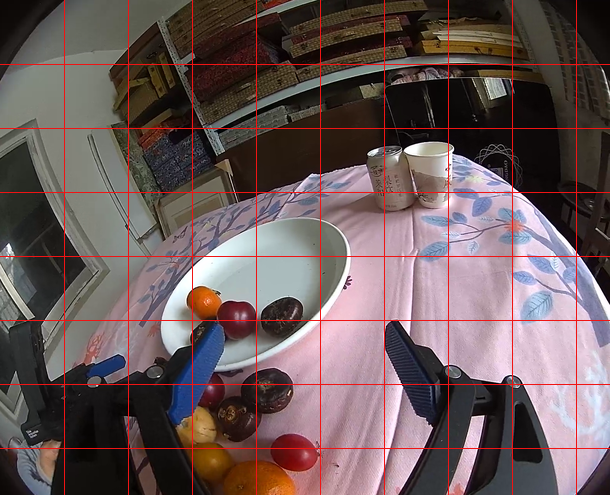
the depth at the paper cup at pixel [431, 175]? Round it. 27cm from the camera.
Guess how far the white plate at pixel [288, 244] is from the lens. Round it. About 35cm.
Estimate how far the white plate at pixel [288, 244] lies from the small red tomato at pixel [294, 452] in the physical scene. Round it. They're about 28cm apart.
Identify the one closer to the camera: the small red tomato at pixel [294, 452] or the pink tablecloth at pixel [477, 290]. That would be the small red tomato.
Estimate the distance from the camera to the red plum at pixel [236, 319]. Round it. I'd estimate 21cm.
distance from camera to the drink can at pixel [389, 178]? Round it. I'd say 31cm.
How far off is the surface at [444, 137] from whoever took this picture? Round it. 82cm.
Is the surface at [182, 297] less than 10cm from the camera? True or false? false
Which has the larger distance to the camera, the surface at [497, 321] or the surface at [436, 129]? The farther one is the surface at [436, 129].
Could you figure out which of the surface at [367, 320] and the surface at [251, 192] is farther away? The farther one is the surface at [251, 192].
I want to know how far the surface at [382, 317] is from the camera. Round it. The surface at [382, 317] sits about 20cm away.
